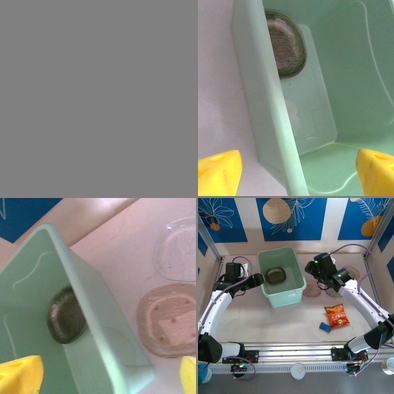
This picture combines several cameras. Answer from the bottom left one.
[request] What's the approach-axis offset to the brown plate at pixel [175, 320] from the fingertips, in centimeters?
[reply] Roughly 22.7 cm ahead of the tips.
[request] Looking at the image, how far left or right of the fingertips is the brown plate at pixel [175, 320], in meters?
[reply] 0.131 m right to line up with the brown plate at pixel [175, 320].
